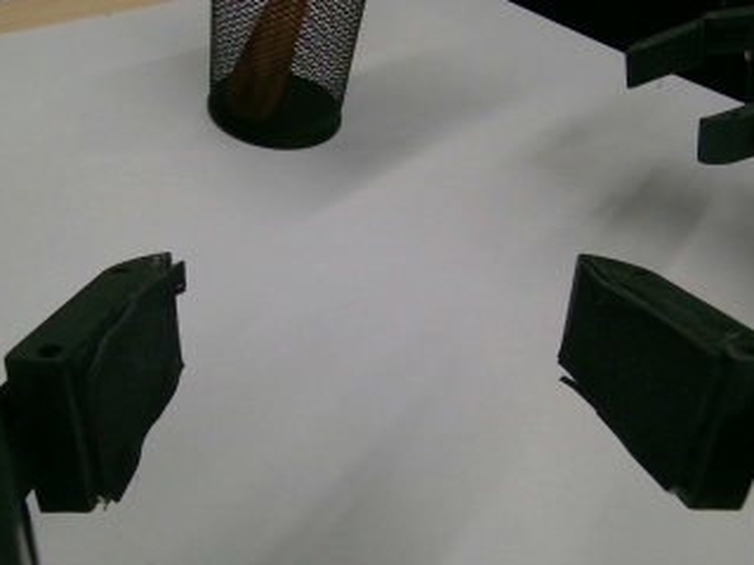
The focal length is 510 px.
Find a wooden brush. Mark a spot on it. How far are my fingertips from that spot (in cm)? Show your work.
Where the fingertips would meet: at (385, 291), depth ≈ 11.2 cm
Wooden brush: at (258, 76), depth ≈ 26.7 cm
Ahead = object depth − fingertip depth = 26.7 − 11.2 = 15.5 cm
Right of the fingertips ≈ -5.3 cm
Down from the fingertips ≈ -11.0 cm
Distance = √(ahead² + right² + down²) = √(15.5² + (-5.3)² + (-11.0)²) = 19.7 cm
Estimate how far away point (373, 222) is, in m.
0.267
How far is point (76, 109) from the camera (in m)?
0.287
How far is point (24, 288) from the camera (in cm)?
20.2
